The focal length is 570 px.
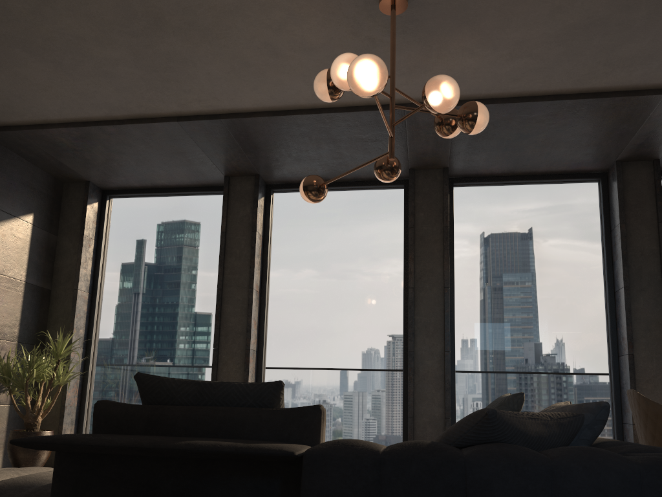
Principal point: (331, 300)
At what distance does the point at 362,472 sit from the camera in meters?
1.47

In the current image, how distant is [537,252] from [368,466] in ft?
15.2

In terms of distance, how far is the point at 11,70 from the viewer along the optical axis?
4.23 metres

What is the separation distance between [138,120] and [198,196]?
147cm

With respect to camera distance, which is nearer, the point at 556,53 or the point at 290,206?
the point at 556,53

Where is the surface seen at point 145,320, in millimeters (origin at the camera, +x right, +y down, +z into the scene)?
(-1995, 212, 6129)

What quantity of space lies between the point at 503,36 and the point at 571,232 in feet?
8.16

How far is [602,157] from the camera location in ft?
17.3

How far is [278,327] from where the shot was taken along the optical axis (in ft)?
19.3

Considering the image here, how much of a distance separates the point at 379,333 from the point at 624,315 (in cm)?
223

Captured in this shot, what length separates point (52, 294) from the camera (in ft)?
19.9

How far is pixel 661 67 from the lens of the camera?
156 inches

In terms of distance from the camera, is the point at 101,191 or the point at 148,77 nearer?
the point at 148,77

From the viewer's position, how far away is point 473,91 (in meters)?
4.33

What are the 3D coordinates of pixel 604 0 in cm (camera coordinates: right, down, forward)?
(160, -175, 333)

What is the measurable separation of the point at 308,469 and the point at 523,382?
4.33 metres

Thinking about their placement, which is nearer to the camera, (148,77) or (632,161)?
(148,77)

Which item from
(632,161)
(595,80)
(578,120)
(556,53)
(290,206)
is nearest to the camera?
(556,53)

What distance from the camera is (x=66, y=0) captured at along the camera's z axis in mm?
3466

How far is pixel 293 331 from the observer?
5.84m

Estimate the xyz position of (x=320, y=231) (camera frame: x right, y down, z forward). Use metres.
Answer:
(-0.11, -0.73, 5.99)

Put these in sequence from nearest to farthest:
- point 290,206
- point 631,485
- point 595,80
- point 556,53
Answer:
point 631,485, point 556,53, point 595,80, point 290,206

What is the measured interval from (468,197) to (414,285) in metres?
1.14
